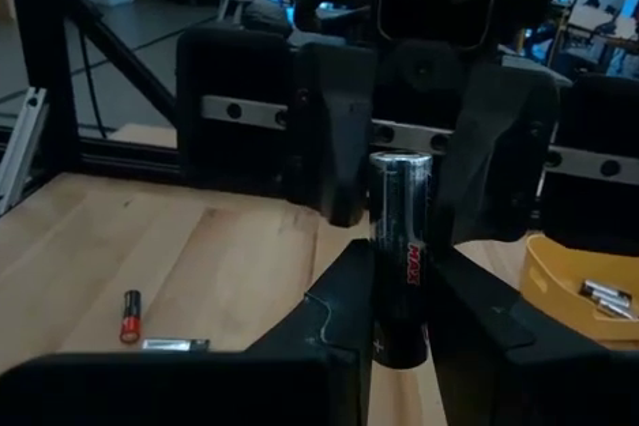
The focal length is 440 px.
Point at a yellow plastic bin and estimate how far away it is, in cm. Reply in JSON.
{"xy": [545, 290], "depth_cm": 42.6}
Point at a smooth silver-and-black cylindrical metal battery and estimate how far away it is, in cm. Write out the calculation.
Location: (399, 172)
Edge pixels: (395, 368), (401, 154)
Apparent size = sqrt((401 - 395)**2 + (368 - 154)**2) = 214 px
True size ~ 4.8 cm
Distance from the camera = focal length * true size / apparent size = 440 * 4.8 / 214 = 9.9 cm
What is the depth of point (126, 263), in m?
0.43
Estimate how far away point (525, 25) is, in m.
0.17
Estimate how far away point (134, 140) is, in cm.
64.8
